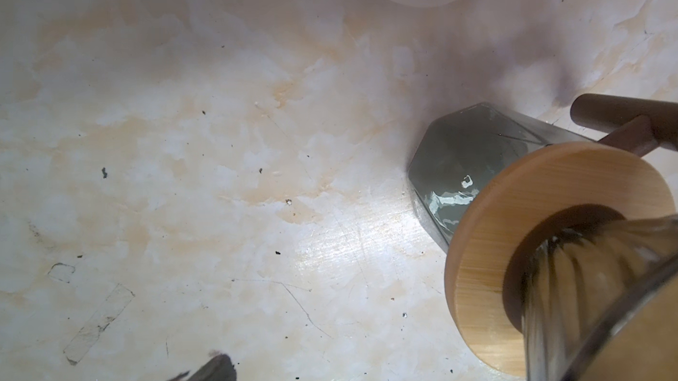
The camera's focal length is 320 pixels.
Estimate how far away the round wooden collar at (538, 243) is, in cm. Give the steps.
Real size ~ 8.9 cm
Edge pixels: (459, 330), (624, 150)
Apparent size = sqrt((624 - 459)**2 + (330 - 150)**2) = 244 px
Distance = focal length * real size / apparent size = 320 * 8.9 / 244 = 11.7 cm
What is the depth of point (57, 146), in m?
0.18
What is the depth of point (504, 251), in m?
0.12
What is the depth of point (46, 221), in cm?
18.9
